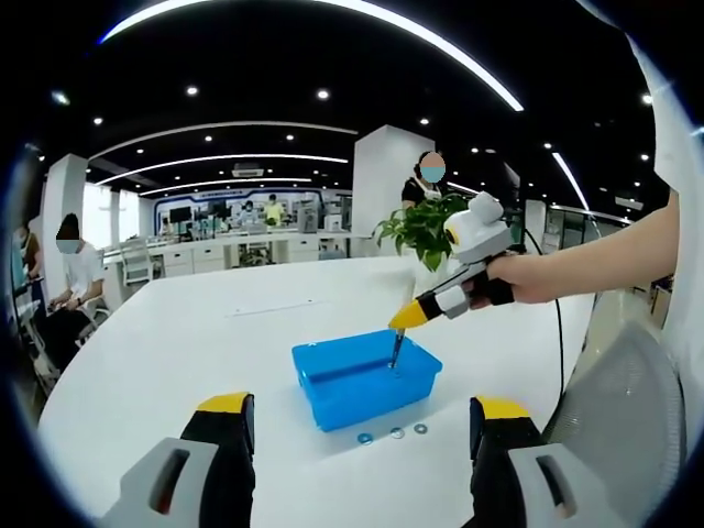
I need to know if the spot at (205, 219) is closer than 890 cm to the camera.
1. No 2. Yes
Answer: 2. Yes
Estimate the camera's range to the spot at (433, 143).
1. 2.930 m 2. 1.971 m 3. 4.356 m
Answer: 1. 2.930 m
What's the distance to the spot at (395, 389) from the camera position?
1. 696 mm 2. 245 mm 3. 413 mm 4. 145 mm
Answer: 2. 245 mm
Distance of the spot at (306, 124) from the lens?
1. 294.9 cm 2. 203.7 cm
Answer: 1. 294.9 cm
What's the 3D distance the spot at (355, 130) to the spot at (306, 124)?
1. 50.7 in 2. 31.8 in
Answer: 2. 31.8 in
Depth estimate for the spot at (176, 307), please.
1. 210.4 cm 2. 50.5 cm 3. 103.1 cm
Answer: 2. 50.5 cm
